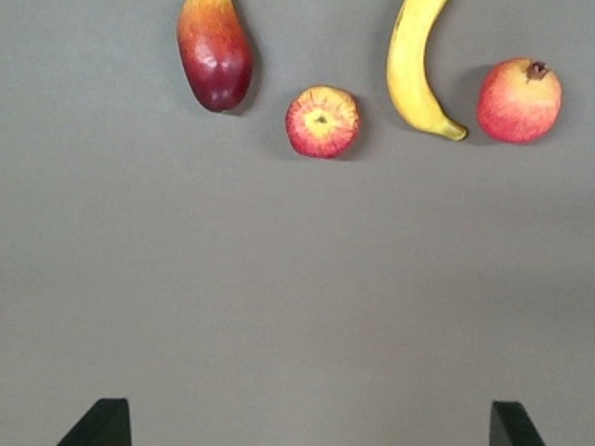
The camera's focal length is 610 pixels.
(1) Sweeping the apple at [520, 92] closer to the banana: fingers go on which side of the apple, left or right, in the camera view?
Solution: Right
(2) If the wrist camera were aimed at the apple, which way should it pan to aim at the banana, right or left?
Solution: Left
